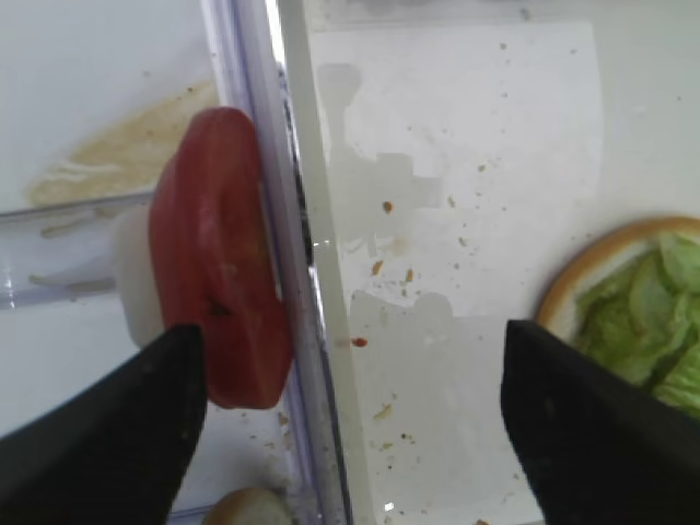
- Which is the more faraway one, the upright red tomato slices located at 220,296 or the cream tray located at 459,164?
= cream tray
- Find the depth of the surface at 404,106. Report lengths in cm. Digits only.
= 18.9
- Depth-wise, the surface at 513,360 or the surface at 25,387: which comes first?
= surface at 513,360
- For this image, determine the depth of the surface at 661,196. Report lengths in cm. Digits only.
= 20.4
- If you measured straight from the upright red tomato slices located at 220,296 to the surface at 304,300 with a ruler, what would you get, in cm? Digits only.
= 6.2
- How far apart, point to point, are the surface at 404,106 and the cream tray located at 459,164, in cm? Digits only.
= 3.0
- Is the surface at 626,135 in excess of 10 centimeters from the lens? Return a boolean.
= True
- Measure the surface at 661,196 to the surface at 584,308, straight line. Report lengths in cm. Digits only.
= 5.4
